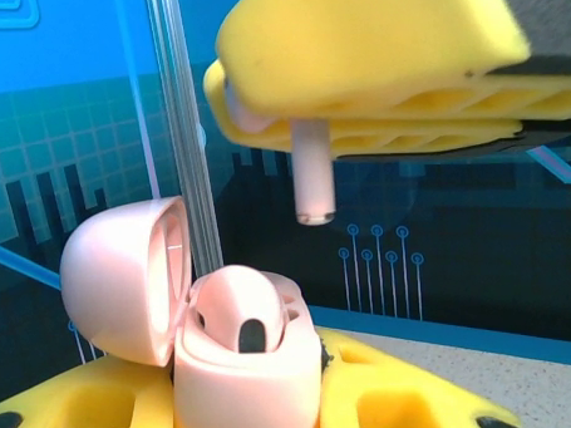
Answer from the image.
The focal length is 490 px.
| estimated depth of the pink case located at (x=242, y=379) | 5.8 cm |
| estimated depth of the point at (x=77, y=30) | 63.5 cm |
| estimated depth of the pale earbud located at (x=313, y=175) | 7.6 cm |
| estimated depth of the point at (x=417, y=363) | 63.1 cm |
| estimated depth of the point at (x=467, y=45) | 6.1 cm |
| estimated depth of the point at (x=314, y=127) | 7.6 cm |
